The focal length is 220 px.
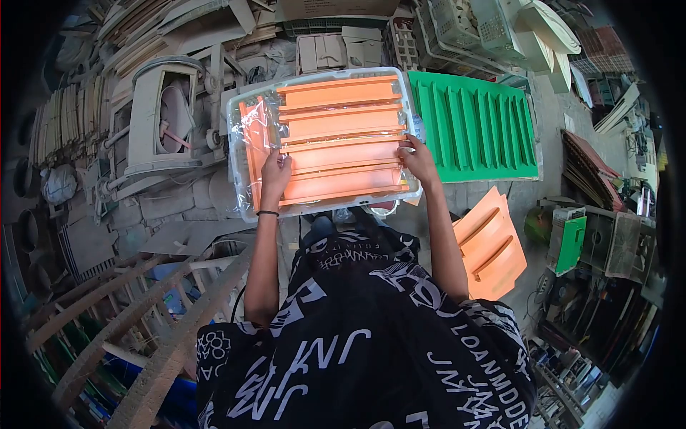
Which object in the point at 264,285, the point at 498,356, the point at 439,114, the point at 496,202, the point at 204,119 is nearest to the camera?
the point at 498,356

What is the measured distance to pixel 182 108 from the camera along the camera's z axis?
54.8cm

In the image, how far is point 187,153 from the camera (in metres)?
0.581

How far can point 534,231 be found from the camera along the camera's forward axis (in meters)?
1.184

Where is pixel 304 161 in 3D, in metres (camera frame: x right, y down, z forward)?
(-0.083, -0.141, 0.512)

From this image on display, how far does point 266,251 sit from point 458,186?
4.324ft

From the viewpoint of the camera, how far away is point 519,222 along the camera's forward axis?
53.72 inches

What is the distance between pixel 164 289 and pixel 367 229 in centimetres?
77.1

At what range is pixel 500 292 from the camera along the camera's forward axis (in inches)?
38.05

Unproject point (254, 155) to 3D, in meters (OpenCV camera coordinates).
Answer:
(-0.225, -0.174, 0.544)

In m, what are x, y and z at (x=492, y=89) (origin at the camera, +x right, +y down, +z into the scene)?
(0.623, -0.527, 0.607)

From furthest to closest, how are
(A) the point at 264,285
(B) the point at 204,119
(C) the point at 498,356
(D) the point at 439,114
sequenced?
(B) the point at 204,119 > (D) the point at 439,114 > (A) the point at 264,285 > (C) the point at 498,356

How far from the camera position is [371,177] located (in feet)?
1.698

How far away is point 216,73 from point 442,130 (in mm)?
928

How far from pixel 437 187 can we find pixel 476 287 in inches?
33.80

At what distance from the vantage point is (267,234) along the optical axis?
0.391 meters

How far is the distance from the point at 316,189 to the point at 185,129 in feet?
1.706

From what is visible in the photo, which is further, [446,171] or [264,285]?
[446,171]

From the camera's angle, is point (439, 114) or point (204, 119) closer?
point (439, 114)

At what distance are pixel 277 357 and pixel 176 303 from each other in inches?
56.38

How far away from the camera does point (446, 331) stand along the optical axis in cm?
20.4

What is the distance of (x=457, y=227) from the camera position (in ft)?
2.747

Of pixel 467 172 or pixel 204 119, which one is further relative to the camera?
pixel 204 119
